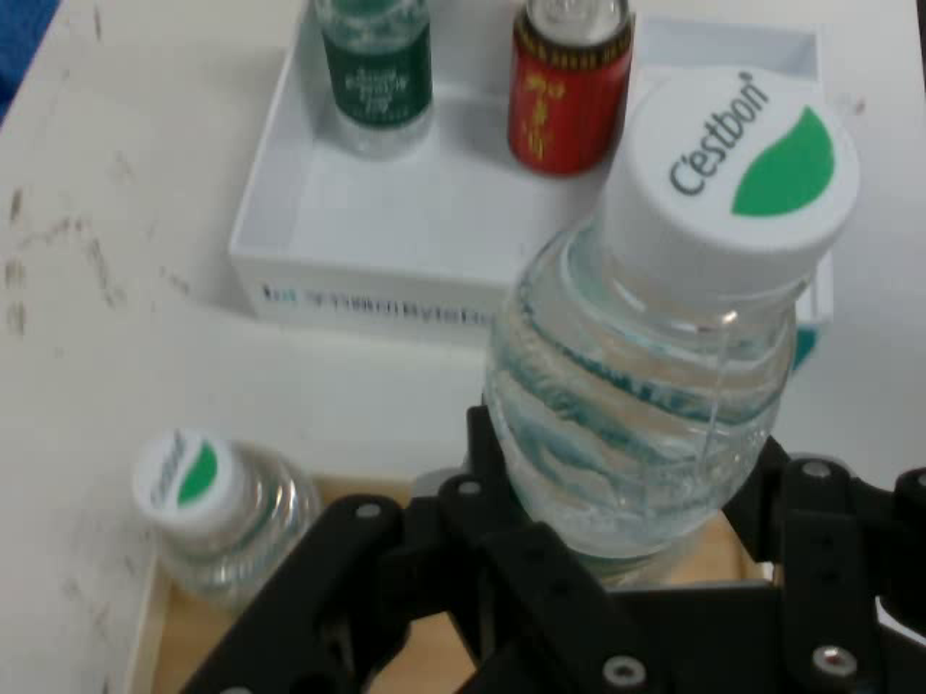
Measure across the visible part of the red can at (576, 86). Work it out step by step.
Real size ≈ 6.4 cm
Endpoints: (510, 82), (626, 89)
Apparent size = sqrt((626 - 510)^2 + (89 - 82)^2) = 116 px
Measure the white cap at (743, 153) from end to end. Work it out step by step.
Real size ≈ 3.3 cm
Endpoints: (692, 301), (772, 73)
Apparent size = sqrt((772 - 692)^2 + (301 - 73)^2) = 242 px
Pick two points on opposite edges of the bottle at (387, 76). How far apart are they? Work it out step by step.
Real size ≈ 5.5 cm
Endpoints: (332, 79), (430, 75)
Apparent size = sqrt((430 - 332)^2 + (79 - 75)^2) = 98 px
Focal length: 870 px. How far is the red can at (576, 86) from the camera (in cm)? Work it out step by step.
Depth = focal length * real size / apparent size = 870 * 6.4 / 116 = 48.0 cm
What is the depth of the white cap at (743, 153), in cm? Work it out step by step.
Depth = focal length * real size / apparent size = 870 * 3.3 / 242 = 11.9 cm
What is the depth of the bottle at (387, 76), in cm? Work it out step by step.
Depth = focal length * real size / apparent size = 870 * 5.5 / 98 = 48.8 cm
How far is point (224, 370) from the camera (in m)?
0.490
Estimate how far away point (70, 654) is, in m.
0.427
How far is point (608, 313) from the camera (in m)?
0.132
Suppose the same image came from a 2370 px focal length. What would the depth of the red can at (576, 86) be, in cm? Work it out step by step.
Depth = focal length * real size / apparent size = 2370 * 6.4 / 116 = 130.8 cm
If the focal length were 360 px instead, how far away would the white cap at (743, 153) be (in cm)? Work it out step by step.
Depth = focal length * real size / apparent size = 360 * 3.3 / 242 = 4.9 cm
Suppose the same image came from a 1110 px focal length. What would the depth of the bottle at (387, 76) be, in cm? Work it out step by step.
Depth = focal length * real size / apparent size = 1110 * 5.5 / 98 = 62.3 cm
